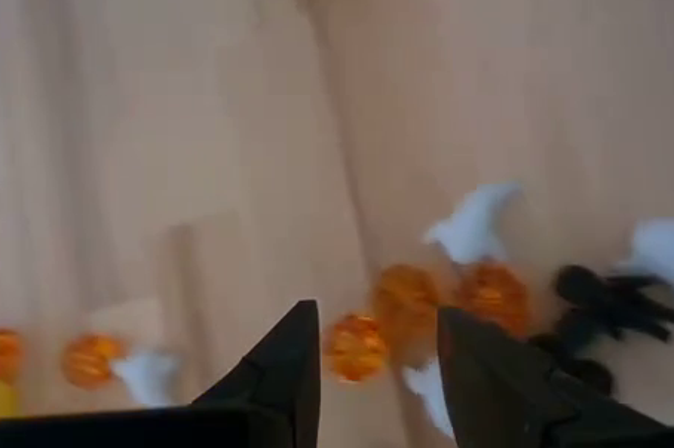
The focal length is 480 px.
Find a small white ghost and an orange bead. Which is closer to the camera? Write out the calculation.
Small white ghost: pixel (465, 235), depth ≈ 15.2 cm
Orange bead: pixel (88, 355), depth ≈ 19.8 cm
Compare the depths: 15.2 < 19.8
Answer: small white ghost
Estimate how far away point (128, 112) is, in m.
0.209
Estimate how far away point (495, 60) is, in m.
0.161
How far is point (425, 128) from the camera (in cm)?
16.8
